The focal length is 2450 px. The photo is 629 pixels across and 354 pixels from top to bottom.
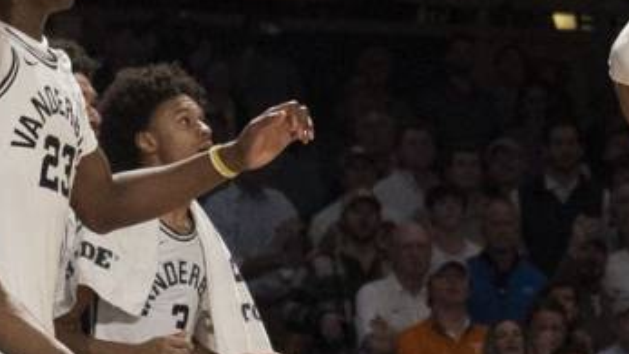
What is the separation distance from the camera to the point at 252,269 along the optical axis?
12078mm

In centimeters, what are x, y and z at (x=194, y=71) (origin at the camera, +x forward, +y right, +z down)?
(1367, -66, -59)

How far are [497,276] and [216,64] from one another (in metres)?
2.18

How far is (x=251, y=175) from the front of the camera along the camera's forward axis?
41.7 ft

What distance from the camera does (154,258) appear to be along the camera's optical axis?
25.2 ft

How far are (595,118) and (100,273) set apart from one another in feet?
25.4

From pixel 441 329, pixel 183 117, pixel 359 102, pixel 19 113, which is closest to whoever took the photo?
pixel 19 113

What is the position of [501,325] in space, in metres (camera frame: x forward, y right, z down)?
(11.13, 0.85, 0.68)

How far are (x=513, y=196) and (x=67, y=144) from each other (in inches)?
263

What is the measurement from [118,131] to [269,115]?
5.09 feet

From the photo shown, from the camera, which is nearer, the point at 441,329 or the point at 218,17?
the point at 441,329

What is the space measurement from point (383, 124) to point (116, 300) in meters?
5.84

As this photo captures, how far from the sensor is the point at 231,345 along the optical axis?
777cm

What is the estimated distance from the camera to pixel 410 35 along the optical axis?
15.3 m

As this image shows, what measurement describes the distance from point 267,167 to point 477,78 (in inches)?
74.3

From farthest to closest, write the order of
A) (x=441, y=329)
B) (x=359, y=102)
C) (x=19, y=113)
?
(x=359, y=102), (x=441, y=329), (x=19, y=113)

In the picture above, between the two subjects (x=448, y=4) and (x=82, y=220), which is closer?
(x=82, y=220)

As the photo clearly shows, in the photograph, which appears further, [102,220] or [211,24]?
[211,24]

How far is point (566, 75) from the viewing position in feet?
50.1

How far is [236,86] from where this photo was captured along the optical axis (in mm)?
13967

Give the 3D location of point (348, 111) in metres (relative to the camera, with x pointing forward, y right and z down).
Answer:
(13.98, 0.20, -0.37)

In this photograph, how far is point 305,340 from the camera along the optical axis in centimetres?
1185

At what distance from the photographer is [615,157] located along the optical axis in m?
13.8
